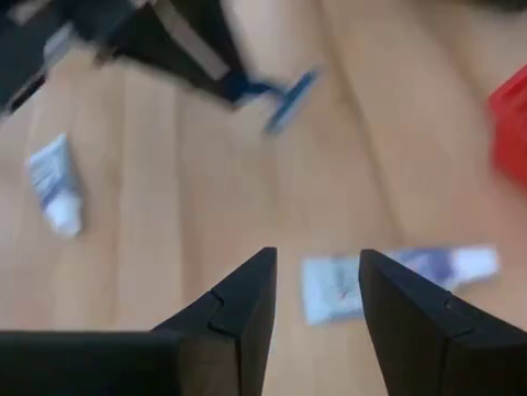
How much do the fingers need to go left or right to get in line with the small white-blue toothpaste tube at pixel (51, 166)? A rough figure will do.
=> 20 centimetres left.
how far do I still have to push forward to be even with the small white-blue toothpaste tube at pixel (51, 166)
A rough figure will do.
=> 17 centimetres.
